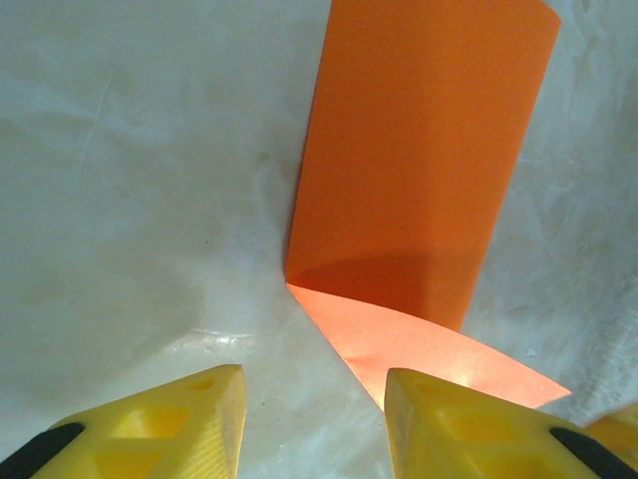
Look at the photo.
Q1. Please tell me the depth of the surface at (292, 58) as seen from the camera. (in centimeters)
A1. 9.4 cm.

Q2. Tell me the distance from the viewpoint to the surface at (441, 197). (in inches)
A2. 5.6 in.

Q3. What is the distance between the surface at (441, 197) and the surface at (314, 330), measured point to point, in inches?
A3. 2.6 in.

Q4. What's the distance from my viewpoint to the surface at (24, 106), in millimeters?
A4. 70 mm.

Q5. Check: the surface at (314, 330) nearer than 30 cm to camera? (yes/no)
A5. Yes.

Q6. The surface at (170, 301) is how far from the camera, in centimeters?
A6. 9.7 cm.

